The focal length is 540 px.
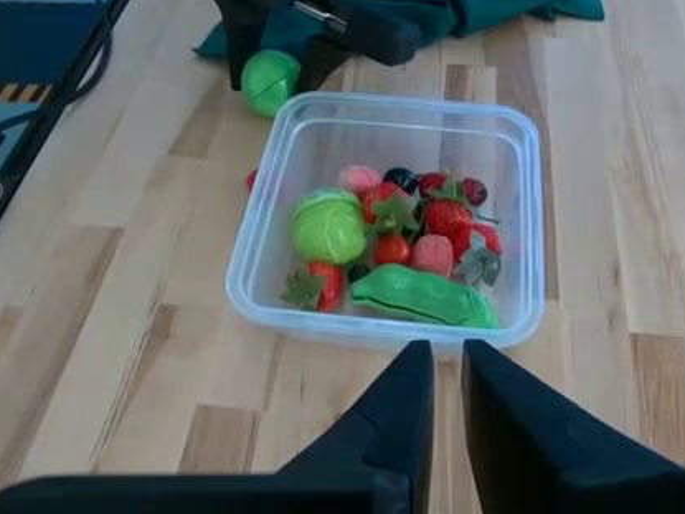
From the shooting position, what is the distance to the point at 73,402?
336 mm

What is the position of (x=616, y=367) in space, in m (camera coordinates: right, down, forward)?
(0.169, 0.068, 0.313)

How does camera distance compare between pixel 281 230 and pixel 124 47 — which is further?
pixel 124 47

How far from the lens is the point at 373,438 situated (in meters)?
0.065

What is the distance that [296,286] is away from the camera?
352 millimetres

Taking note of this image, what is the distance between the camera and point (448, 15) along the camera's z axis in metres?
0.474

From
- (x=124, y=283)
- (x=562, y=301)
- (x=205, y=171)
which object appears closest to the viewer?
(x=562, y=301)

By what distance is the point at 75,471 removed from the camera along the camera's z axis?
12.37 inches

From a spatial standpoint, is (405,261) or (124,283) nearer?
(405,261)

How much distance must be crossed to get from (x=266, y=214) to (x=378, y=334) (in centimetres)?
10.8

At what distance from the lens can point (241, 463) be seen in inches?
12.08

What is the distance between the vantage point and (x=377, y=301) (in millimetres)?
327

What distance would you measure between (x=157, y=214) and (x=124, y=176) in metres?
0.049

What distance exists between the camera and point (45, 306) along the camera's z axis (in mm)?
373

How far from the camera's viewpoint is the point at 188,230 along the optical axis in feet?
1.299

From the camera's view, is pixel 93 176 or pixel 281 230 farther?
pixel 93 176

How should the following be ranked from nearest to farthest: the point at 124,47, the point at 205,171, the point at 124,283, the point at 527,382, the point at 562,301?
the point at 527,382 < the point at 562,301 < the point at 124,283 < the point at 205,171 < the point at 124,47

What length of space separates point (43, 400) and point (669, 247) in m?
0.418

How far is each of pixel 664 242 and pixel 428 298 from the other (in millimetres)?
182

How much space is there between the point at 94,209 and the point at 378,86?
243 mm

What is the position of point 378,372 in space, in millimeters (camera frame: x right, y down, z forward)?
(23, 71, 327)

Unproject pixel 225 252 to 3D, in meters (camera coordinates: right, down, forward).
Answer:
(-0.080, -0.003, 0.384)

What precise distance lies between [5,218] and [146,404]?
0.191 meters
